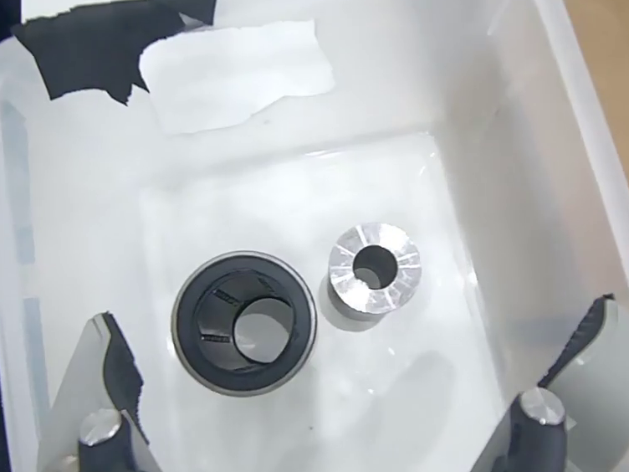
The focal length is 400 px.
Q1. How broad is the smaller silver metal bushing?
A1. 3.8 cm

